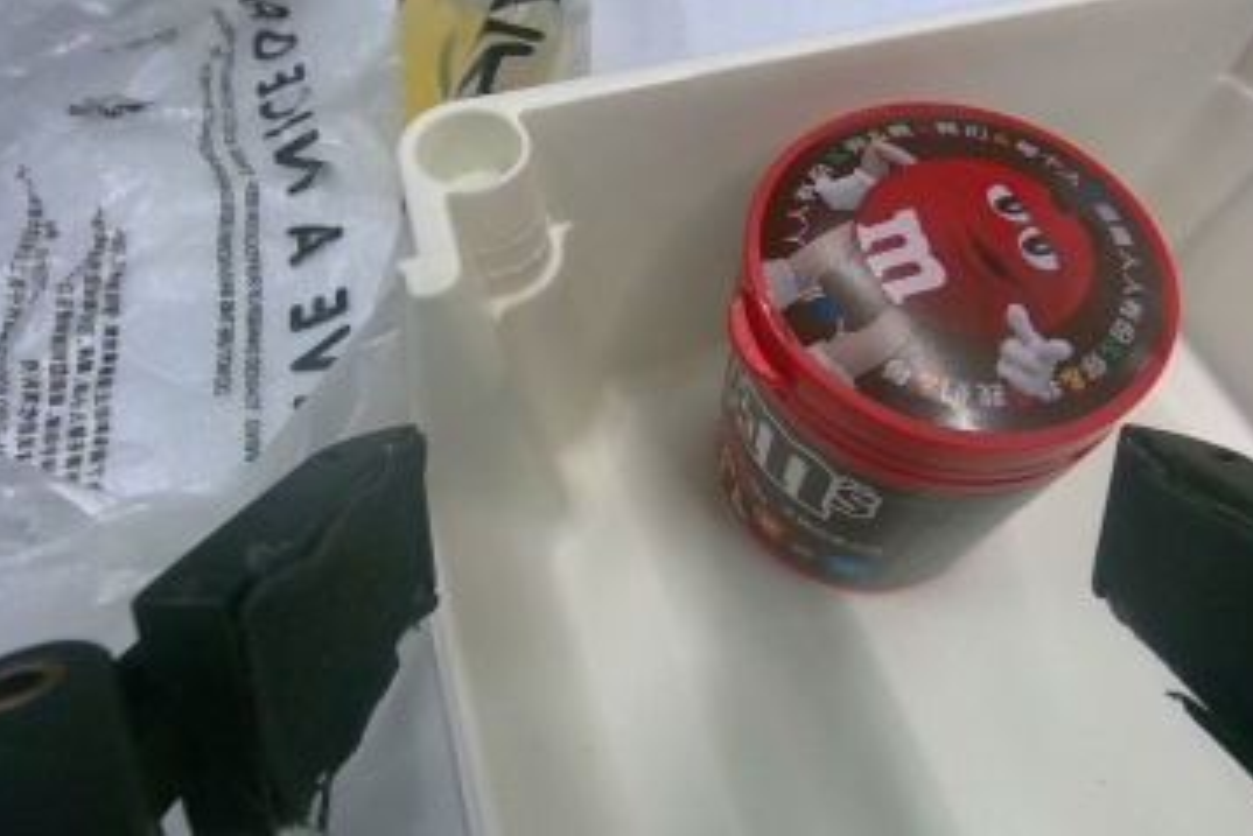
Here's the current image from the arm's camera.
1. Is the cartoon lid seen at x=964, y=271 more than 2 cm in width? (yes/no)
Yes
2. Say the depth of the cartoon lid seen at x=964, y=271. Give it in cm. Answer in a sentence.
Measured from the camera, the cartoon lid seen at x=964, y=271 is 10.8 cm away.
